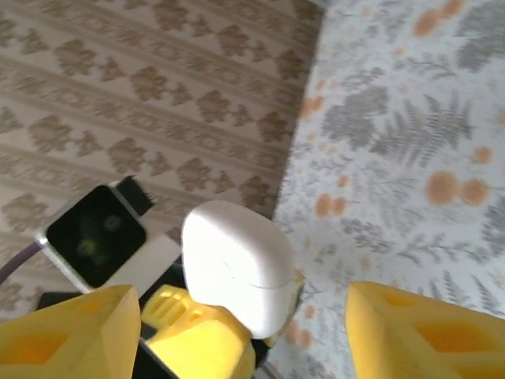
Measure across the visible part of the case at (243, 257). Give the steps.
True size ≈ 3.6 cm
Edges: (214, 304), (268, 219)
Size in pixels = √((268 − 214)² + (304 − 219)²) = 101 px
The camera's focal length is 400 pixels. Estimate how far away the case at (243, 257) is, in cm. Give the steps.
Distance from the camera = focal length × true size ÷ size in pixels = 400 × 3.6 ÷ 101 = 14.3 cm
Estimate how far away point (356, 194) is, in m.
0.575
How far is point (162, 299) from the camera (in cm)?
17.5
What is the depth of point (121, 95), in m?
0.731
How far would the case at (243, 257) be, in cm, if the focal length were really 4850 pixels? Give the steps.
Distance from the camera = focal length × true size ÷ size in pixels = 4850 × 3.6 ÷ 101 = 172.9 cm
